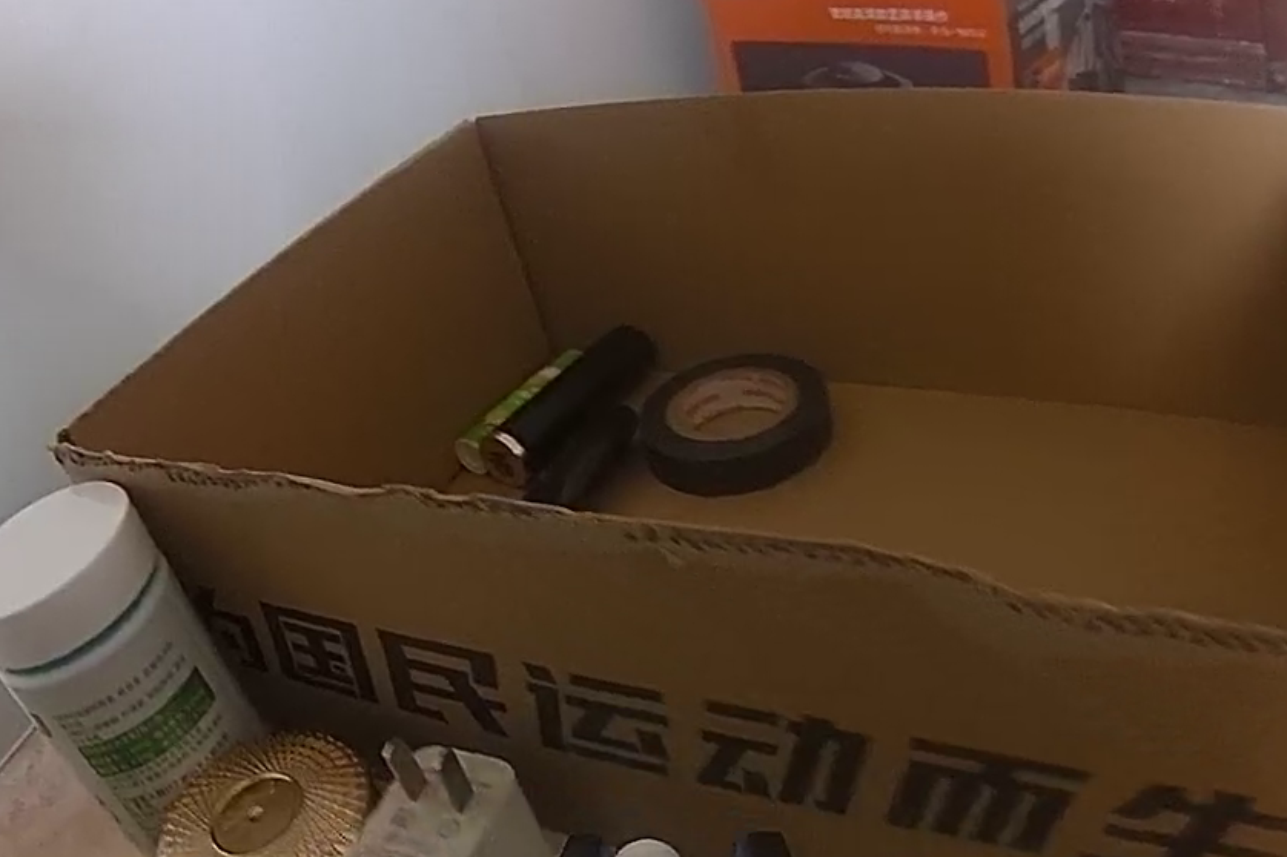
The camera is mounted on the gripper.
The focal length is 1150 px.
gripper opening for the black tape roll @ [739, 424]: 62 mm
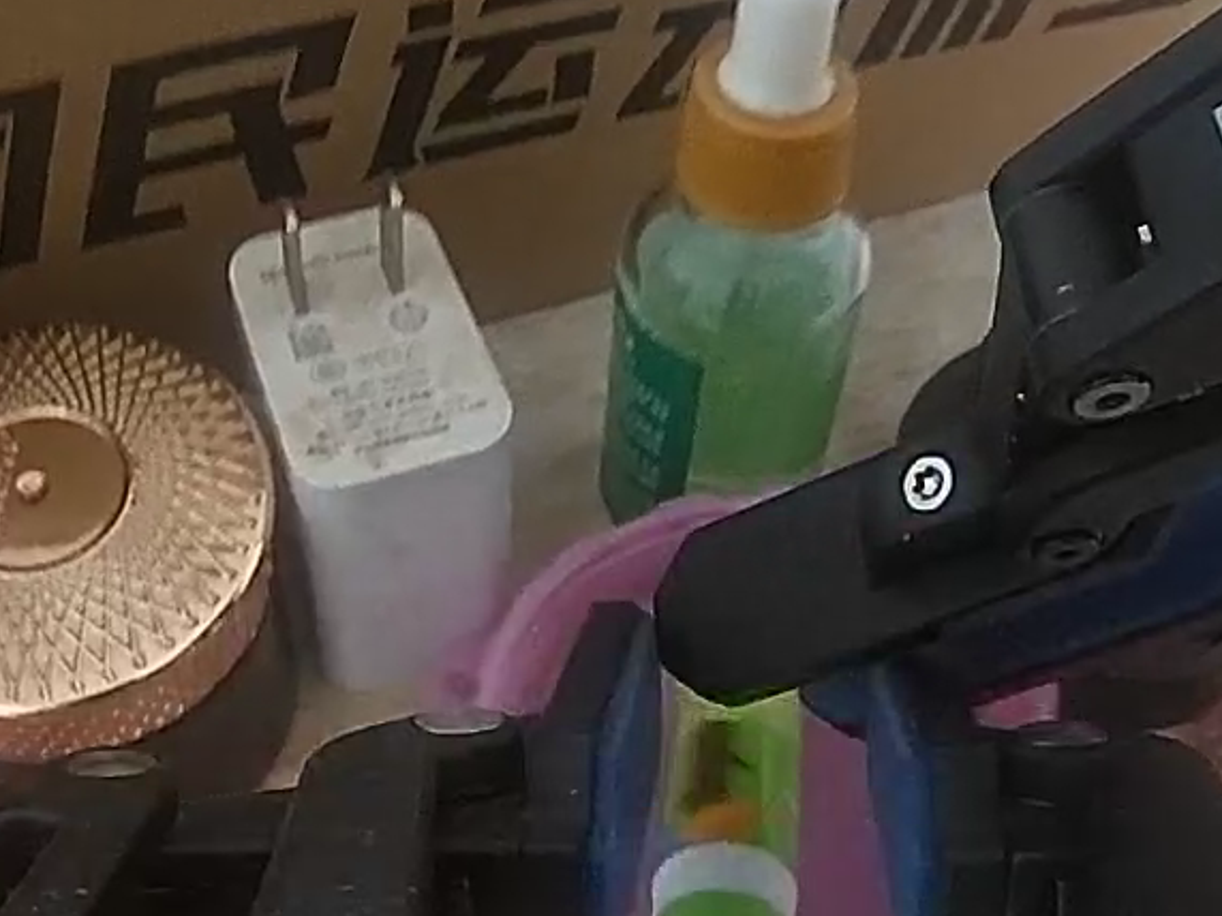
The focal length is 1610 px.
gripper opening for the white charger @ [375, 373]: 26 mm
